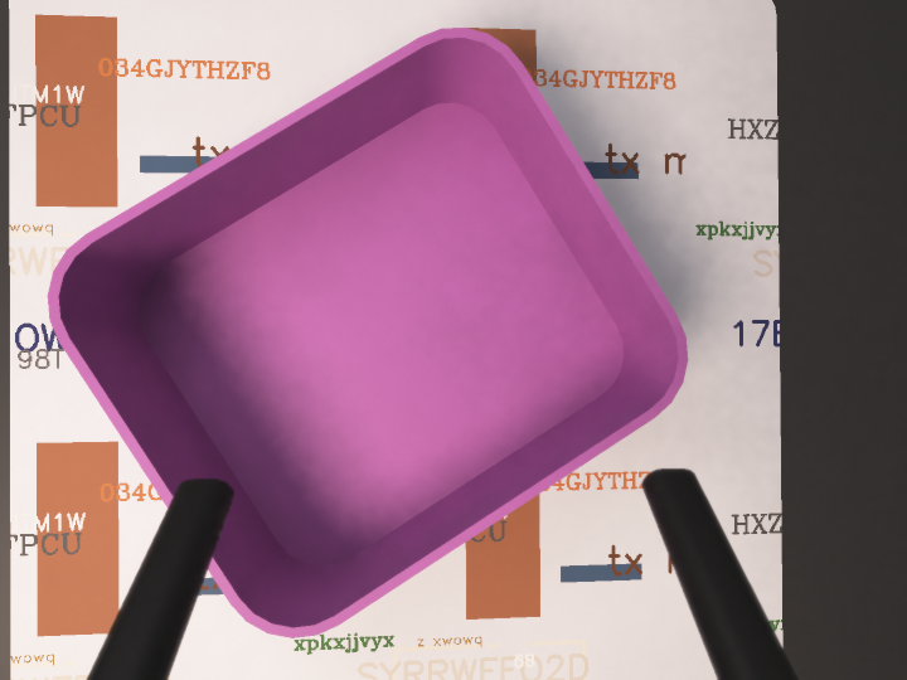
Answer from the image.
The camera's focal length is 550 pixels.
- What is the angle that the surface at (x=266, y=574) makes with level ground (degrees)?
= 90
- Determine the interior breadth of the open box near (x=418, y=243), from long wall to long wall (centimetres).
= 20
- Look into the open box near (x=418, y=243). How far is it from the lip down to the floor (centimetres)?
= 7
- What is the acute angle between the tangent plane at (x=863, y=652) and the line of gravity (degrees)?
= 90
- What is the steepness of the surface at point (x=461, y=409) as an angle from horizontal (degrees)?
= 0
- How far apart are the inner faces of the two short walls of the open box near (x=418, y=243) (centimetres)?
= 23
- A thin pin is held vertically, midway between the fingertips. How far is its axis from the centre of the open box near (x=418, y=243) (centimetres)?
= 5
